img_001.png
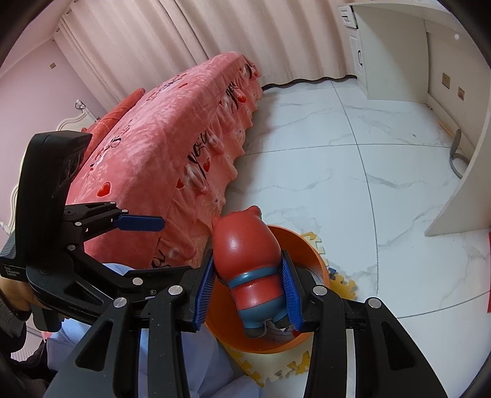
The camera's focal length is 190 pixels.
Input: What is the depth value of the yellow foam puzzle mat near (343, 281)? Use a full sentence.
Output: The yellow foam puzzle mat near (343, 281) has a depth from the camera of 0.515 m.
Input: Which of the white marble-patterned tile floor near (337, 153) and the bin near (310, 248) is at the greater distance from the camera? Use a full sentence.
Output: Between the white marble-patterned tile floor near (337, 153) and the bin near (310, 248), the object deeper in the scene is the white marble-patterned tile floor.
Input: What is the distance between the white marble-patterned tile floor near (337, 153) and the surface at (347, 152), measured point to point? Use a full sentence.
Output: The surface at (347, 152) lies at a distance from the white marble-patterned tile floor near (337, 153) of about 0.048 m.
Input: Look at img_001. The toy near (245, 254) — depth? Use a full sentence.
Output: The estimated depth of the toy near (245, 254) from the camera is 0.098 m.
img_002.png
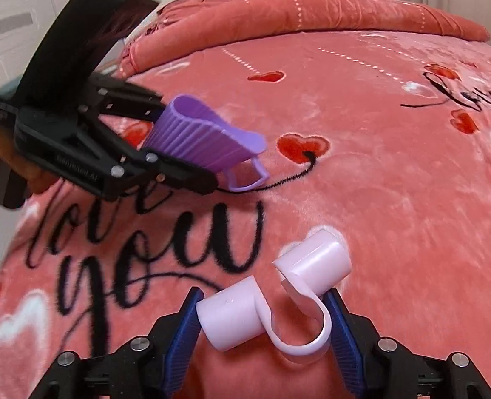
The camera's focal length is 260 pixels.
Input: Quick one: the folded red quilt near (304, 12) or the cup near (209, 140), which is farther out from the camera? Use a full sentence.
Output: Of the cup near (209, 140) and the folded red quilt near (304, 12), the one sitting further away is the folded red quilt.
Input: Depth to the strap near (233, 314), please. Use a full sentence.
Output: From the lens, the strap near (233, 314) is about 0.097 m away.
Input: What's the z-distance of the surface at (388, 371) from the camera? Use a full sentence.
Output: The range from the camera to the surface at (388, 371) is 0.057 m.
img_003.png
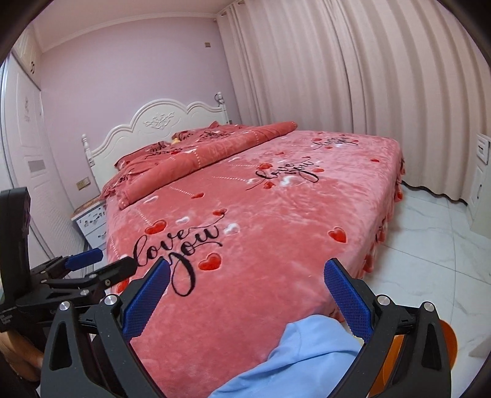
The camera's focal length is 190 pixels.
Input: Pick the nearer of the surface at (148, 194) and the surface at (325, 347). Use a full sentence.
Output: In the comparison between the surface at (148, 194) and the surface at (325, 347), the closer to the camera is the surface at (325, 347).
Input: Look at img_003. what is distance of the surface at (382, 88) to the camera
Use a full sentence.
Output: From where the picture was taken, the surface at (382, 88) is about 1.041 m away.
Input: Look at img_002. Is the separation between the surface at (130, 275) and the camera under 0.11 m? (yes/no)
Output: No.
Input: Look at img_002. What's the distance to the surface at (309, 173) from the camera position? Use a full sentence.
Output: The picture puts the surface at (309, 173) at a depth of 0.200 m.
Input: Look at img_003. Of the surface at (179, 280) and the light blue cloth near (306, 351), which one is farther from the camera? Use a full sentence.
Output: In terms of distance to the camera, between the light blue cloth near (306, 351) and the surface at (179, 280) the larger belongs to the surface at (179, 280).
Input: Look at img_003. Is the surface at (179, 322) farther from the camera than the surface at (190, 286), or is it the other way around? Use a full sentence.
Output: Measured from the camera, the farther of the surface at (179, 322) and the surface at (190, 286) is the surface at (190, 286).
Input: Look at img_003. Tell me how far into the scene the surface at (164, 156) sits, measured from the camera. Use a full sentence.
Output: The distance from the camera to the surface at (164, 156) is 1.297 m.
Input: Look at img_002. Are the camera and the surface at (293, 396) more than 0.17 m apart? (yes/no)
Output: No.
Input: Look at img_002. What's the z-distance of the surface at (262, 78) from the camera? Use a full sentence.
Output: The camera sees the surface at (262, 78) at a depth of 0.376 m.
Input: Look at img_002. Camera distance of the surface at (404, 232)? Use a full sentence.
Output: The surface at (404, 232) has a depth from the camera of 0.144 m.
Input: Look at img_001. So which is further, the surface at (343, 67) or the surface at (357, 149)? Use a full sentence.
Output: Given the surface at (343, 67) and the surface at (357, 149), the farther one from the lens is the surface at (343, 67).
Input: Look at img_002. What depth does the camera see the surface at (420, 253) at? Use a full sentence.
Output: Looking through the camera, the surface at (420, 253) is about 0.131 m away.
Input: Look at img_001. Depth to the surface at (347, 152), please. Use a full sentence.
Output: Relative to the camera, the surface at (347, 152) sits at a depth of 0.792 m.
